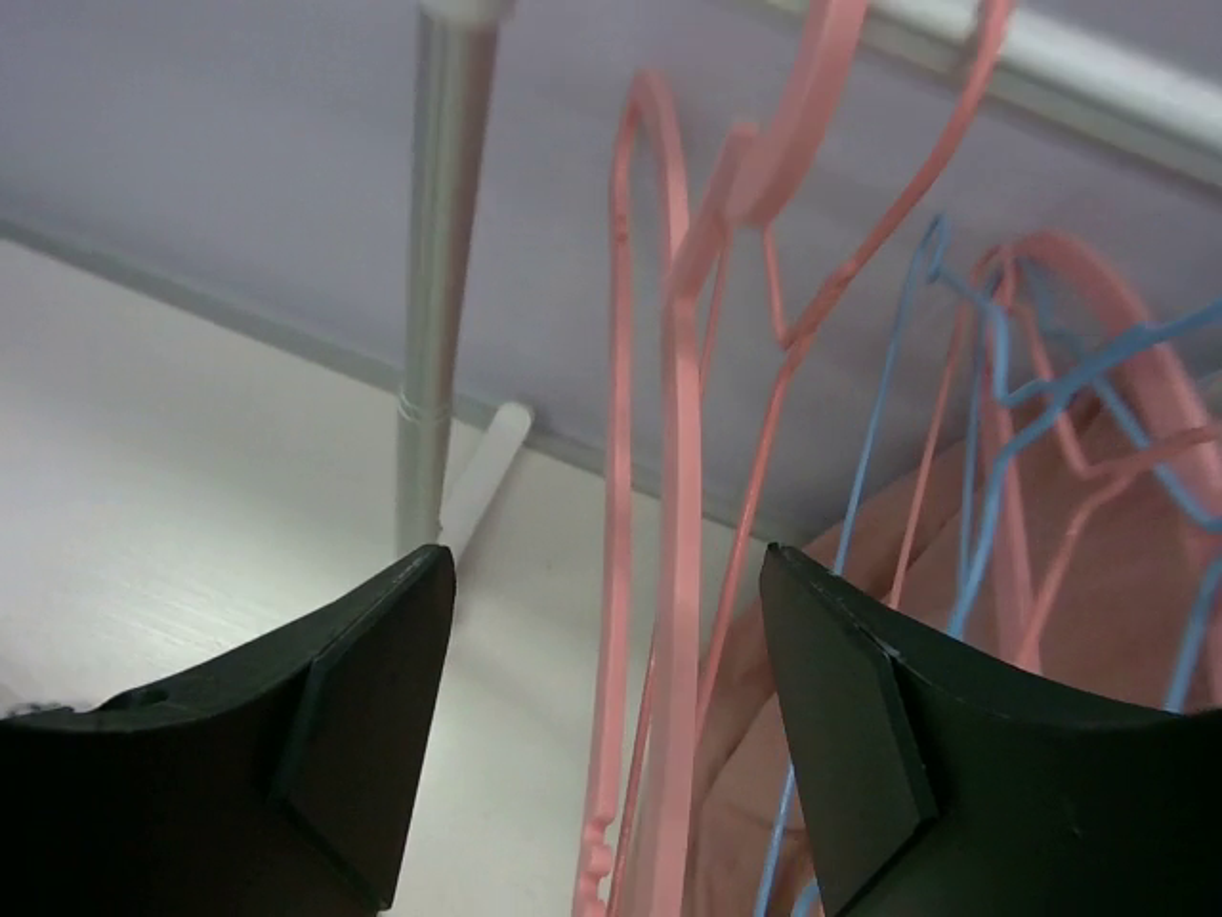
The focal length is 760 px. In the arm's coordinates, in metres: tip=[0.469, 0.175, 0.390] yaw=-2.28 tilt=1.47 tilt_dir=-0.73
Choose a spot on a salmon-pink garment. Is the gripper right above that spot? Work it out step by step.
Salmon-pink garment: at (1121, 606)
Spot straight below the gripper: (478, 843)
Offset right in the picture ≈ 0.227 m
Offset up in the picture ≈ 0.052 m
Picture right, in the arm's axes = (cos(yaw), sin(yaw)) = (cos(-2.28), sin(-2.28)) = (-0.651, -0.759)
Picture up, in the arm's axes = (-sin(yaw), cos(yaw)) = (0.759, -0.651)
Move = offset right × picture right + offset up × picture up = 0.227 × (-0.651, -0.759) + 0.052 × (0.759, -0.651) = (-0.108, -0.206) m
Goal = tip + move = (0.469, 0.175) + (-0.108, -0.206) = (0.361, -0.031) m
Distance to move = √((-0.108)² + (-0.206)²) = 0.233 m
Lined up (within 0.02 m)? 0.233 ≥ 0.02, so no
